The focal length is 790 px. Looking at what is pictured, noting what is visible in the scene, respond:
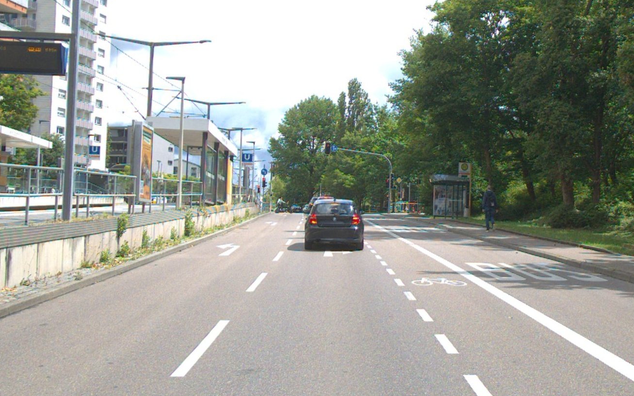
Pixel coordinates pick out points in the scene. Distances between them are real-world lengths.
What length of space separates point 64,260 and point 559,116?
23.2 m

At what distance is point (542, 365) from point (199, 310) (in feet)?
16.6

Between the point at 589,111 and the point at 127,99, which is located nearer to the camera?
the point at 589,111

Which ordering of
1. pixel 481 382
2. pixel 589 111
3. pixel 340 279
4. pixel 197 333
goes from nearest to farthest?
pixel 481 382 → pixel 197 333 → pixel 340 279 → pixel 589 111

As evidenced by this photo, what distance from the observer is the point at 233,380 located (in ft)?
21.8

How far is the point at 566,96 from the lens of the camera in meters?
35.4

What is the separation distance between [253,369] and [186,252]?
1491cm

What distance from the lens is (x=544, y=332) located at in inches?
348

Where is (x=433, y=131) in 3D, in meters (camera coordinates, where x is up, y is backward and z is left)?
(3.99, -48.52, -7.22)

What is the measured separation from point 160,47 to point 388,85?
1970 cm

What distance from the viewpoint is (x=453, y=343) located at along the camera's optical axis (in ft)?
27.0

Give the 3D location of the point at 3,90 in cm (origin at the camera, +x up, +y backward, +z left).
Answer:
(674, -5328, 2047)

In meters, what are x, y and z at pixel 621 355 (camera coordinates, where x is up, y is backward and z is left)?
(-1.49, -7.55, -3.00)

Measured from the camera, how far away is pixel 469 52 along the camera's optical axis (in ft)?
150

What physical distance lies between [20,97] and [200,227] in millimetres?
31478

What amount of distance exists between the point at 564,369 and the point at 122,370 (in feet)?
12.9

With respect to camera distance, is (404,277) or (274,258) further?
(274,258)

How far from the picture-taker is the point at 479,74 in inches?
2082

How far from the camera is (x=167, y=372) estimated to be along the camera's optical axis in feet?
22.6

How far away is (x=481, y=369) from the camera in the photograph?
7001mm

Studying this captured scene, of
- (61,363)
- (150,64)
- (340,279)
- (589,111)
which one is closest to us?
(61,363)

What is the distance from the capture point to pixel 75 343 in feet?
27.2

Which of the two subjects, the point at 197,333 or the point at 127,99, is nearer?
the point at 197,333
